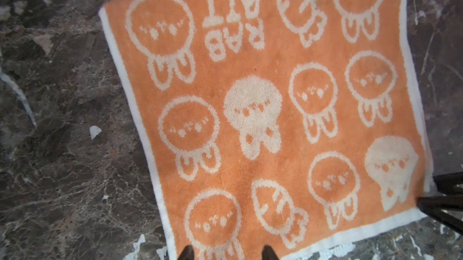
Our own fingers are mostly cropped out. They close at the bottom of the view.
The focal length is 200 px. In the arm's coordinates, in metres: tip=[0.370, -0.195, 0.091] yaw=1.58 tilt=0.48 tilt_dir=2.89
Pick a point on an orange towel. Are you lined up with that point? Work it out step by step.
Orange towel: at (264, 64)
Going straight down, the gripper lands at: (213, 206)
Gap right in the image: about 0.046 m
Gap up in the image: about 0.117 m
Image right, in the arm's axes = (cos(yaw), sin(yaw)) = (cos(1.58), sin(1.58)) = (-0.009, 1.000)
Image up, in the arm's axes = (-sin(yaw), cos(yaw)) = (-1.000, -0.009)
Move = gap right * image right + gap up * image up = 0.046 * (-0.009, 1.000) + 0.117 * (-1.000, -0.009) = (-0.117, 0.045) m
Target = tip + move = (0.370, -0.195) + (-0.117, 0.045) = (0.253, -0.150) m
Length of the move = sqrt((-0.117)^2 + 0.045^2) = 0.125 m
Lined up (within 0.02 m)? 0.125 >= 0.02, so no
